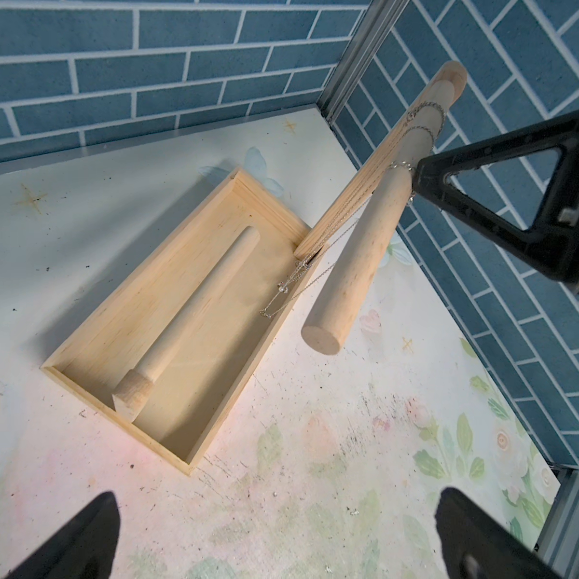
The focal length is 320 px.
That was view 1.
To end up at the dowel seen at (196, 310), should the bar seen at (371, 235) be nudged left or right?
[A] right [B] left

B

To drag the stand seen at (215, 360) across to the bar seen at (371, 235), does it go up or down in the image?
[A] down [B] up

B

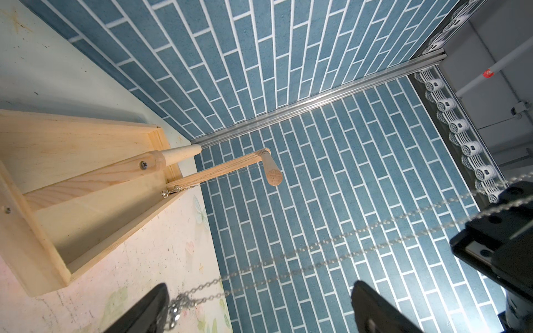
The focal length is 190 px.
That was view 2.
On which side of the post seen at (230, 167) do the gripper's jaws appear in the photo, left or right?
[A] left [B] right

B

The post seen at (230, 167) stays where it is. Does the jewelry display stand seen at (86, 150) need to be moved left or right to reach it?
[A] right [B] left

A

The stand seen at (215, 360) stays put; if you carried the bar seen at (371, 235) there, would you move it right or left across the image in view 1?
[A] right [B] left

B

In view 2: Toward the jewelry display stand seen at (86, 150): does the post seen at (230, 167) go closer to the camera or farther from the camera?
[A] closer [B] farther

A

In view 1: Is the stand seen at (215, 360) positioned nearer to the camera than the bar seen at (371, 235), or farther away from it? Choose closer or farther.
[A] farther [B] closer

A

